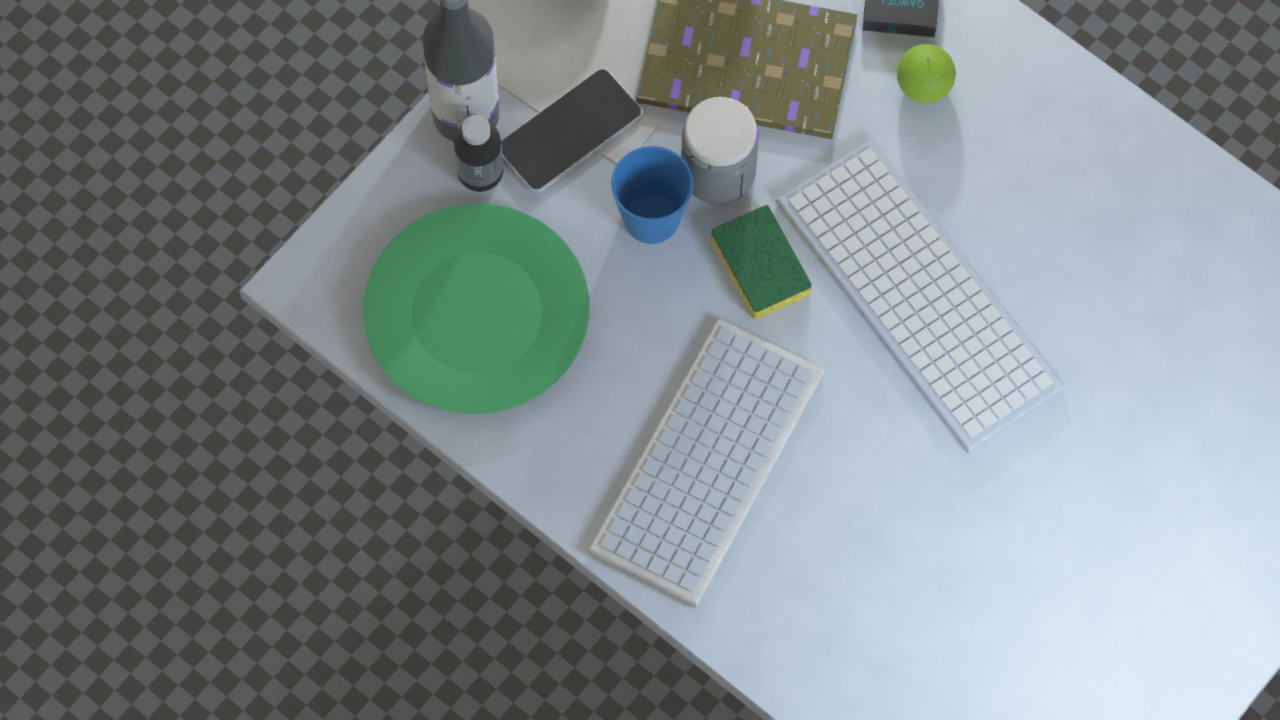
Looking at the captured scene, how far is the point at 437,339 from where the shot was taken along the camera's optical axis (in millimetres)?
3680

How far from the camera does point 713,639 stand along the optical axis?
11.692 feet

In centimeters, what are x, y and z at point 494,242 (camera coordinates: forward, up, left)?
(371.8, 13.0, 16.0)

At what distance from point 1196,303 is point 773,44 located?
55.4cm

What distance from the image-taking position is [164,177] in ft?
14.738

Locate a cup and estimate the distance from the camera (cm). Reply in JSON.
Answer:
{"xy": [652, 192], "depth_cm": 374.2}

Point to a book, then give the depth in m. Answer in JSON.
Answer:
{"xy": [751, 60], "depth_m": 3.792}

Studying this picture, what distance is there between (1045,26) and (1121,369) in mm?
421

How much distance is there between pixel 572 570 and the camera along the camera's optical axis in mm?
4298

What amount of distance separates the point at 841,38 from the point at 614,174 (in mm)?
336

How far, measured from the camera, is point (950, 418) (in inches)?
143.25

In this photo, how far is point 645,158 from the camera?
3.680 meters

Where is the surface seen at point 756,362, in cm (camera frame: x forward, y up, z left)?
(365.8, -0.3, -12.6)

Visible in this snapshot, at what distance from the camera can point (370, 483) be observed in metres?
4.339

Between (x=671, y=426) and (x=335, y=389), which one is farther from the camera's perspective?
(x=335, y=389)

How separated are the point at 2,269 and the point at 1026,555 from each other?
1.546 m

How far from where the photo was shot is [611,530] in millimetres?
3589

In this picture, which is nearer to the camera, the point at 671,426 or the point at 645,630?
the point at 671,426
